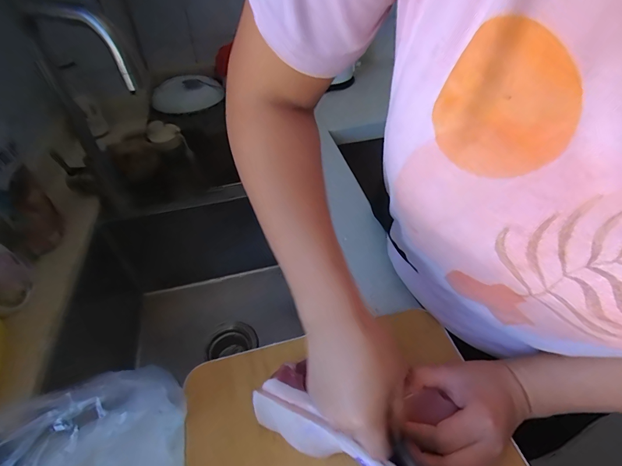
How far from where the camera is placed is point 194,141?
2.599 feet

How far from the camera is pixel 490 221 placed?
0.184 metres

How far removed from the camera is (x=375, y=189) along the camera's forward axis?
84.8 centimetres

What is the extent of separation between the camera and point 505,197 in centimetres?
17.4

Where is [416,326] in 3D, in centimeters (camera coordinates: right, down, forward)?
(12.1, 10.8, 40.9)

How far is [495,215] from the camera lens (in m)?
0.180

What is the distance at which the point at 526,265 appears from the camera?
0.597 ft

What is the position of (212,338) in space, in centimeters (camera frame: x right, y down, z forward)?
(-18.9, 20.3, 67.8)

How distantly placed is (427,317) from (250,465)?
0.242m

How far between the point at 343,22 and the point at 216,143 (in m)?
0.679

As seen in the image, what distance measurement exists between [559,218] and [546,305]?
0.160 feet

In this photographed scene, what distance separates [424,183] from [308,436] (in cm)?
23.5

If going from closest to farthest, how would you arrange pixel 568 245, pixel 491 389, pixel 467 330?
1. pixel 568 245
2. pixel 491 389
3. pixel 467 330

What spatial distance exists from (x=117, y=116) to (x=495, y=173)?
2.862ft

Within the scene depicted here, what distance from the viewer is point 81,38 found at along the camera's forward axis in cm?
57.8

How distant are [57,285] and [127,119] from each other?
0.478 meters

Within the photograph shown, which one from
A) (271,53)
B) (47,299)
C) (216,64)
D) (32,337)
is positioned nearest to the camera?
(271,53)

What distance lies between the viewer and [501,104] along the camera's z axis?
157 mm

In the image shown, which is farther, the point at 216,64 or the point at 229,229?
the point at 216,64

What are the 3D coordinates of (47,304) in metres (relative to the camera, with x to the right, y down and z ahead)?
(-0.372, 0.101, 0.500)

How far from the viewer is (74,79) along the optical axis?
0.721 m

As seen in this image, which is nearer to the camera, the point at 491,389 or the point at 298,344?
the point at 491,389
